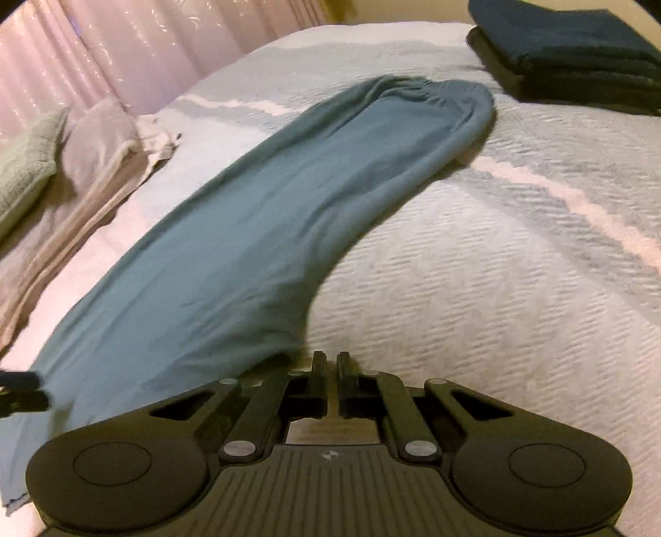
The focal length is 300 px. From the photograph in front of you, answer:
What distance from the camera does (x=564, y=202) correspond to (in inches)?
7.11

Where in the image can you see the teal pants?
[264, 215]

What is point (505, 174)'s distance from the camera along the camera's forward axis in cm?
21.2

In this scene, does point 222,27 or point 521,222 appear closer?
point 521,222

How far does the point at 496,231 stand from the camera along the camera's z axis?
7.28 inches

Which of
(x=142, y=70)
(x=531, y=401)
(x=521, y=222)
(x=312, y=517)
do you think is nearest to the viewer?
(x=312, y=517)

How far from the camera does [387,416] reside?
0.240ft

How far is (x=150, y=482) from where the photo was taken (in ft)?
0.136

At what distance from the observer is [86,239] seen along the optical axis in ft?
1.398

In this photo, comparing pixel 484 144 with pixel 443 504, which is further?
pixel 484 144

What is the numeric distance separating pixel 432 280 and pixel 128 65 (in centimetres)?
166.7

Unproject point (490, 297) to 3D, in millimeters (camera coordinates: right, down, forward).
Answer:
(96, 8, 162)

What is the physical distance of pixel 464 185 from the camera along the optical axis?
217 mm

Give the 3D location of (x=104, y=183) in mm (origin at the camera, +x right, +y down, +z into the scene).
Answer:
(-384, -174, 414)

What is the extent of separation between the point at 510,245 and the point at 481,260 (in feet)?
0.083

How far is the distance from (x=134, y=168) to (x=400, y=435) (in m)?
0.556

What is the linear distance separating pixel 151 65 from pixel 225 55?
0.402 metres

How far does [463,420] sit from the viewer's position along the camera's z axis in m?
0.064
